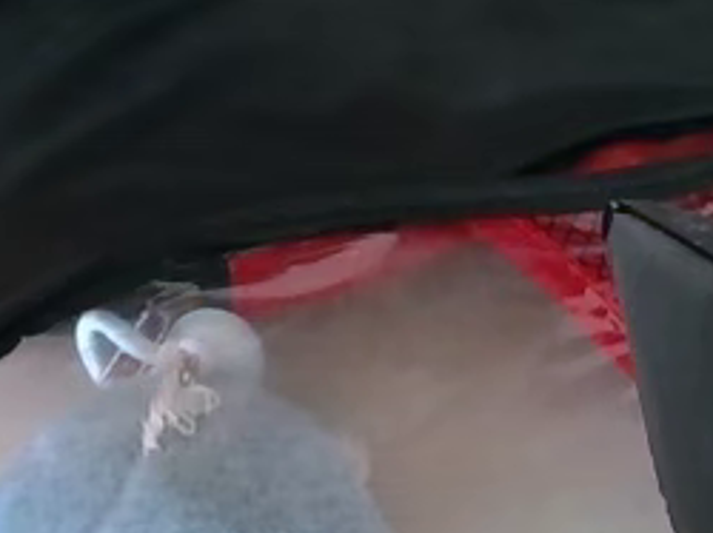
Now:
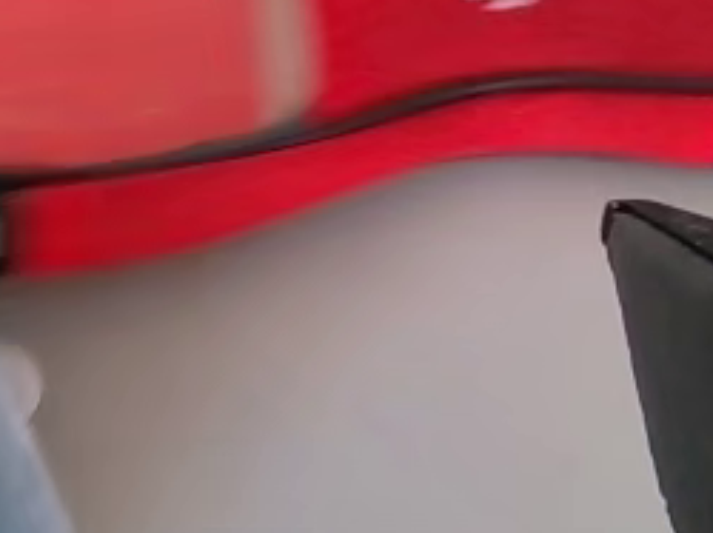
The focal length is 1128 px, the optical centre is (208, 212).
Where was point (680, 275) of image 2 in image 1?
on the gripper
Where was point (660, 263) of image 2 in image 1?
on the gripper
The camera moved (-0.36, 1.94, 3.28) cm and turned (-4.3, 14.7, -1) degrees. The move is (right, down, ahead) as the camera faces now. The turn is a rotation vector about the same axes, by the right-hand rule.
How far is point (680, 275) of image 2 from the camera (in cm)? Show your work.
In image 1: it moves with the camera, so can't triangulate
Estimated depth ≈ 10.3 cm
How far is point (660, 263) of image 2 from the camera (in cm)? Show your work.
In image 1: it moves with the camera, so can't triangulate
Estimated depth ≈ 10.7 cm
